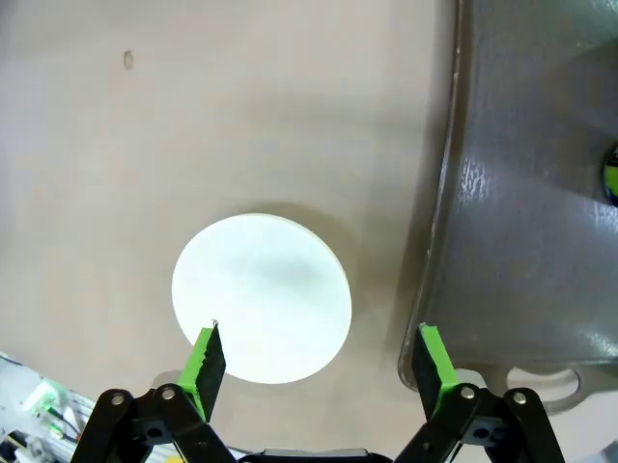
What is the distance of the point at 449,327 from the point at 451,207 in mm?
90

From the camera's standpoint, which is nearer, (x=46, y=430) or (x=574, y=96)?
(x=574, y=96)

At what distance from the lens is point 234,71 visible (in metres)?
0.22

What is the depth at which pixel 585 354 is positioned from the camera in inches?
9.31

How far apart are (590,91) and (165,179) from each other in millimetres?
325

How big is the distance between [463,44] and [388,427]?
31.3 cm

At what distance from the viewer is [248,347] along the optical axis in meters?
0.21

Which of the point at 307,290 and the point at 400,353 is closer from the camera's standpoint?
the point at 307,290

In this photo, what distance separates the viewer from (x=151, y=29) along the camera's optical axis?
8.35 inches

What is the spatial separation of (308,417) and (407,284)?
0.500 ft

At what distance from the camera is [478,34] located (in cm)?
18.7

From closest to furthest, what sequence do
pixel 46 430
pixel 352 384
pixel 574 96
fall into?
pixel 574 96 < pixel 352 384 < pixel 46 430

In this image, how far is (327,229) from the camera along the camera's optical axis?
238 millimetres

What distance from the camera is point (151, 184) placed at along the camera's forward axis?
244mm

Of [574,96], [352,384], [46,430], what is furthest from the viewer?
[46,430]

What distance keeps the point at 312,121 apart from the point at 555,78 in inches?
6.98

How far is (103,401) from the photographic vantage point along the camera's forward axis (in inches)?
3.18

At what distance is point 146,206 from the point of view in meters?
0.25

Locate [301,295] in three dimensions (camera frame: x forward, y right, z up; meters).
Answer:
(0.201, -0.007, -0.033)

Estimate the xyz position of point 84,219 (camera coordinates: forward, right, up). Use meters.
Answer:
(0.260, -0.199, 0.017)

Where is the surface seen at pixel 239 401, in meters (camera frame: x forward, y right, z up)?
(0.290, -0.067, -0.148)

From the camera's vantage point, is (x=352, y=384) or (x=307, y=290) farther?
(x=352, y=384)

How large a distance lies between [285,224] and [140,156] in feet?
0.45
